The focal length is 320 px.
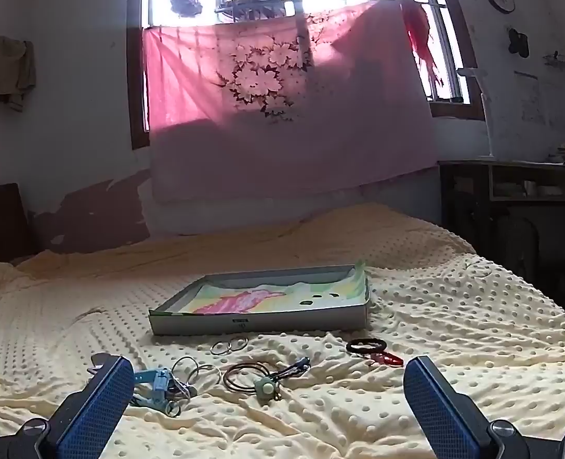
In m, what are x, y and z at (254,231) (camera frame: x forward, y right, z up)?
(1.387, -0.119, -0.009)

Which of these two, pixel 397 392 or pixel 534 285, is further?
pixel 534 285

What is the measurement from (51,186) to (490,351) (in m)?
2.03

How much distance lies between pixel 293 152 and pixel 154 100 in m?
0.74

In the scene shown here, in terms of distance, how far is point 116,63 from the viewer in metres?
1.38

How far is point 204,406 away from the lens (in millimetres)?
287

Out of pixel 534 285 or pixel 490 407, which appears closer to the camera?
pixel 490 407

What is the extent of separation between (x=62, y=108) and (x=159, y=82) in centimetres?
63.1

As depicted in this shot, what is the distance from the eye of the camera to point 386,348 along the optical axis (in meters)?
0.37

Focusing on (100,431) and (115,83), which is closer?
(100,431)

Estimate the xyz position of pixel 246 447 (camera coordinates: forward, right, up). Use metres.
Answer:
(0.221, -0.028, -0.180)

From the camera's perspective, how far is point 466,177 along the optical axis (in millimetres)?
1131

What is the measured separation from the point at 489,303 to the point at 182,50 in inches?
64.22

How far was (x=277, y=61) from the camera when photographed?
4.467 ft

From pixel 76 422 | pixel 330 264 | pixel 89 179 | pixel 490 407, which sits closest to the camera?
pixel 76 422

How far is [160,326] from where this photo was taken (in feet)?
1.54

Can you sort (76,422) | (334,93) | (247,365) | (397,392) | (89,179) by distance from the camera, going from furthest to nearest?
(89,179), (334,93), (247,365), (397,392), (76,422)

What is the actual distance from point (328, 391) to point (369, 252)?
0.58 metres

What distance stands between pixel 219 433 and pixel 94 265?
51.08 inches

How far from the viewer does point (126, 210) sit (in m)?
1.51

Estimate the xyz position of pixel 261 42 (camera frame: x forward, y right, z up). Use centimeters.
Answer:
(135.5, -8.7, 90.7)

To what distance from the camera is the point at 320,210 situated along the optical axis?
143.9 centimetres

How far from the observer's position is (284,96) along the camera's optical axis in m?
1.38
